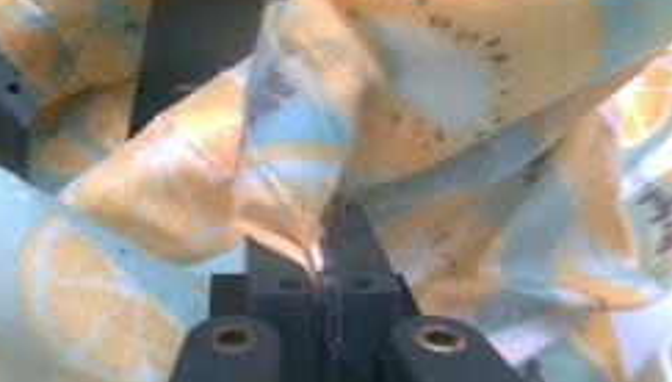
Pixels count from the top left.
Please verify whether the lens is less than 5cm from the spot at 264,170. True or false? False
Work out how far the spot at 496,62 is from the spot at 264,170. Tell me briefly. Just about 3.7cm.
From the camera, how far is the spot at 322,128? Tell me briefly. Estimated at 9.3cm.
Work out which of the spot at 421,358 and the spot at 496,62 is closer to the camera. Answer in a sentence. That would be the spot at 421,358.
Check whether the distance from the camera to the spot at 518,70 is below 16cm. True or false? True
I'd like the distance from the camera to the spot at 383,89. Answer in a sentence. It's 9.6cm away.
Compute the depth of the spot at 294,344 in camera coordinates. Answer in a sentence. It's 7.8cm away.
